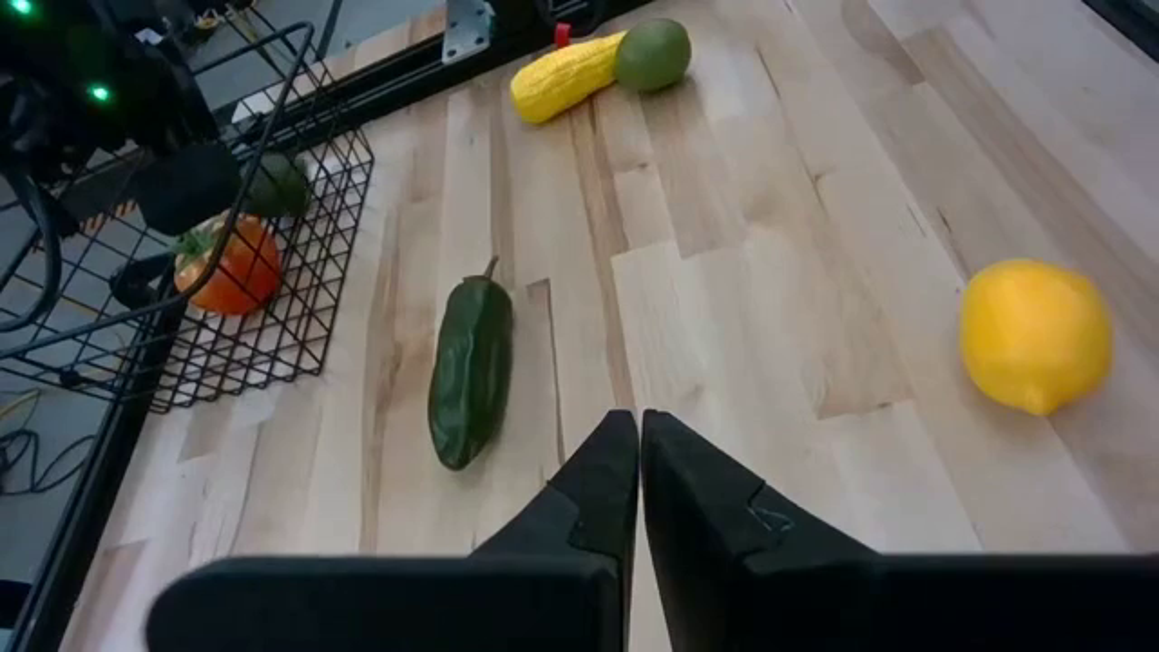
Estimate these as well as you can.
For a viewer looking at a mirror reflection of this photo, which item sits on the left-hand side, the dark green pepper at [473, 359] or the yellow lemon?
the yellow lemon
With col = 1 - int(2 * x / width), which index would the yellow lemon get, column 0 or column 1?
column 0
